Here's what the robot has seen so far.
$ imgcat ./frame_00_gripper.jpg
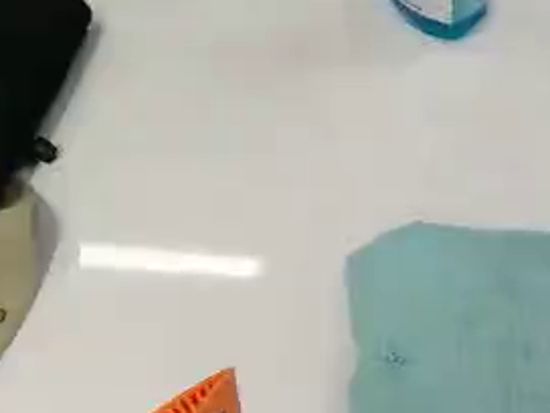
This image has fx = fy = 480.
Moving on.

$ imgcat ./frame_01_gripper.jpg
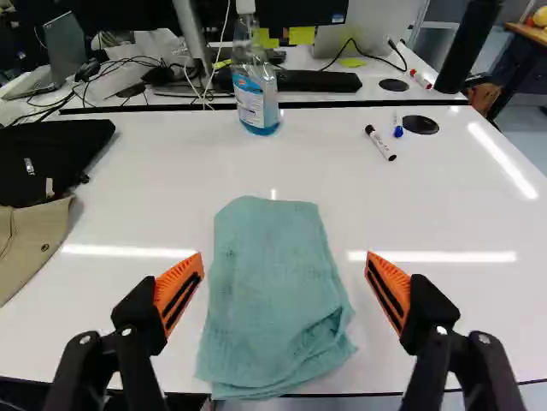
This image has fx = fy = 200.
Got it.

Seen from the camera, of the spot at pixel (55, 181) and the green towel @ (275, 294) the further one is the spot at pixel (55, 181).
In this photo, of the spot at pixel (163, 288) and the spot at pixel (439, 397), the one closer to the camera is the spot at pixel (439, 397).
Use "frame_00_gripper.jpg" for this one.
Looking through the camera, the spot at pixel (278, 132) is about 45.4 centimetres away.
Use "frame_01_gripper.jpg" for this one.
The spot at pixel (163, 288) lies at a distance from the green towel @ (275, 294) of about 13.2 centimetres.
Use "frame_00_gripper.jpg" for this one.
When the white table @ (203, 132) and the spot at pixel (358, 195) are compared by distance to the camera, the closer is the spot at pixel (358, 195).
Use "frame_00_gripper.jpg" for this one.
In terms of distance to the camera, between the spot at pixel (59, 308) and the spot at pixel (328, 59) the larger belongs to the spot at pixel (328, 59).
